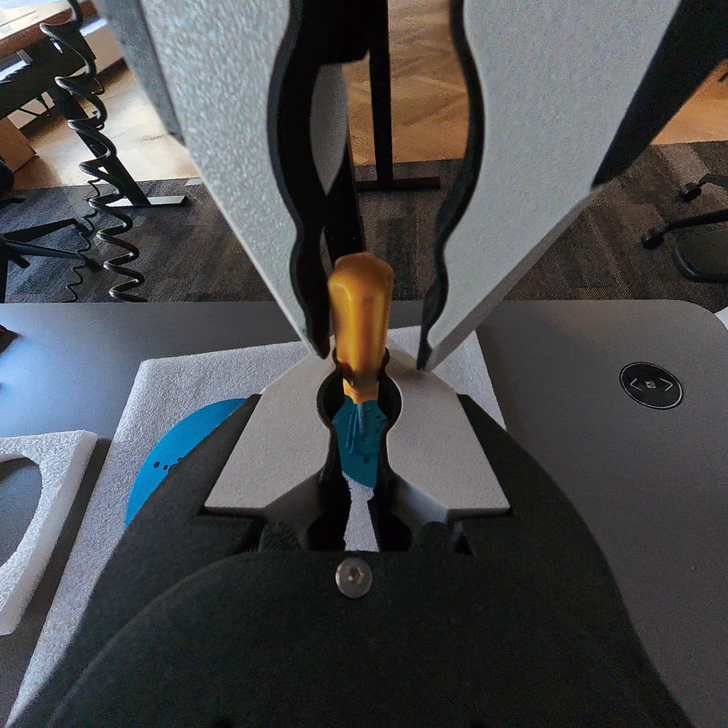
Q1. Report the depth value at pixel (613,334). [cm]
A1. 22.6 cm

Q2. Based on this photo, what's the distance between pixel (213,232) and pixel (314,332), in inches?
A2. 71.1 in

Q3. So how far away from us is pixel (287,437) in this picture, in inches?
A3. 3.2 in

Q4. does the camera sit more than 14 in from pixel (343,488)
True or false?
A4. false

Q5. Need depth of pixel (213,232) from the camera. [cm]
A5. 158.1 cm

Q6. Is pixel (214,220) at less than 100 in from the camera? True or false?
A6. true

